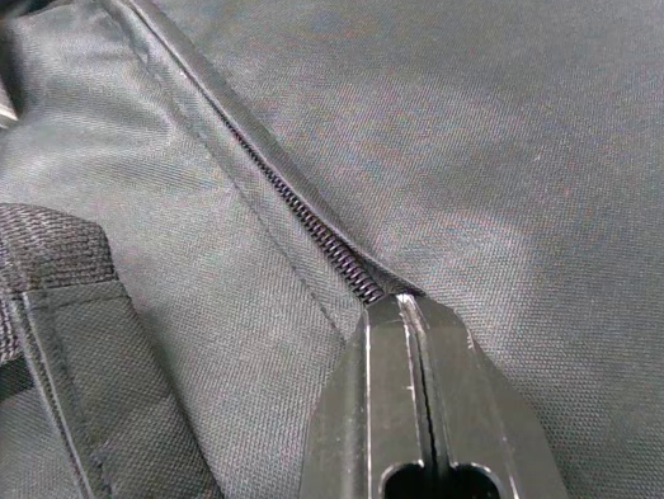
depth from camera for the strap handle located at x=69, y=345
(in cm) That's 9.0 centimeters.
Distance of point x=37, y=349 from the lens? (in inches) Roughly 3.5 inches from the viewpoint.
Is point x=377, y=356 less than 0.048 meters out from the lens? no
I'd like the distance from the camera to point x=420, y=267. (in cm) Approximately 10.2 centimeters.
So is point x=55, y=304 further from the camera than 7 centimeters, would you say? yes
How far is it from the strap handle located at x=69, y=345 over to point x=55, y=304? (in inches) It comes to 0.3 inches.
